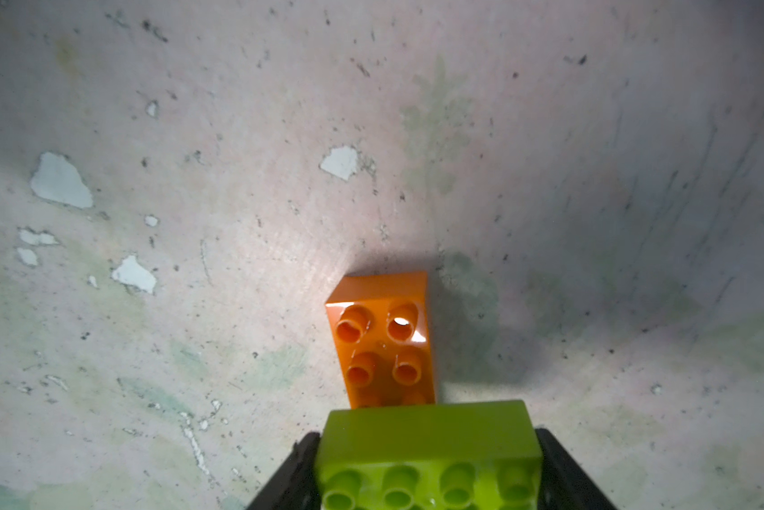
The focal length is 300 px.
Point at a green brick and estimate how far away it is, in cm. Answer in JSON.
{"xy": [420, 467], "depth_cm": 7.3}
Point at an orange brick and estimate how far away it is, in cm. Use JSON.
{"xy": [375, 306], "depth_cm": 9.0}
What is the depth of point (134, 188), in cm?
10.7
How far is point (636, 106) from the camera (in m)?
0.089
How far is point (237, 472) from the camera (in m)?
0.159
